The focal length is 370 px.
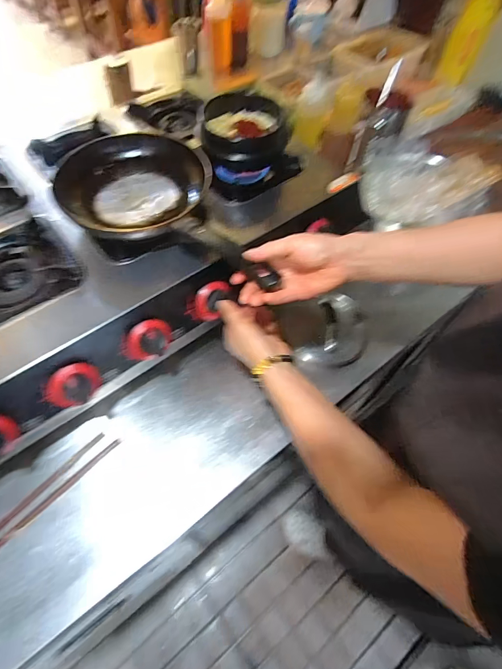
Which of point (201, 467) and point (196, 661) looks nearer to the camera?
point (201, 467)

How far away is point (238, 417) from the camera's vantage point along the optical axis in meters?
0.57

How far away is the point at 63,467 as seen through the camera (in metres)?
0.50

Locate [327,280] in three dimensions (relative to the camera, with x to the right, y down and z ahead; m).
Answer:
(0.084, -0.061, 0.413)

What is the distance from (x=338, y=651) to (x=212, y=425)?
2.998 feet

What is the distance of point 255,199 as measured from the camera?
2.022ft

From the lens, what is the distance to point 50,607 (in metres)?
0.43

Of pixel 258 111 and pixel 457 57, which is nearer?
pixel 258 111

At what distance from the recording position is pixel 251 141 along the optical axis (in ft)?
1.86

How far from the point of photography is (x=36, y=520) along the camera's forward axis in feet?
1.54

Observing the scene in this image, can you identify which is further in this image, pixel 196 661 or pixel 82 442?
pixel 196 661

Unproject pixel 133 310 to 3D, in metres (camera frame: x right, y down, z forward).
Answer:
(-0.163, -0.033, 0.492)

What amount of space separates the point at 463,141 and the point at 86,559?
3.873 ft

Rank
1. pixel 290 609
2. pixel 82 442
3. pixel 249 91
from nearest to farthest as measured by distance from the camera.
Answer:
pixel 82 442 < pixel 249 91 < pixel 290 609

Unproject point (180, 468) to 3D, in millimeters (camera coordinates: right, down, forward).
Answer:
(-103, 190, 528)

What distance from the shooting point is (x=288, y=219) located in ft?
1.97

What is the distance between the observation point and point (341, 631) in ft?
3.52

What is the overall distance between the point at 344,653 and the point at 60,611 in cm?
94.2

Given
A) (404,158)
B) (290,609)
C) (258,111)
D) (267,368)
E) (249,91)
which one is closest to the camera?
(267,368)

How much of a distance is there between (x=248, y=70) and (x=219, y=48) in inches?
5.32

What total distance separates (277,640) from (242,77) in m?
1.55

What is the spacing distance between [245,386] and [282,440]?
0.10 meters

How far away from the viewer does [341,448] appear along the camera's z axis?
35.4cm
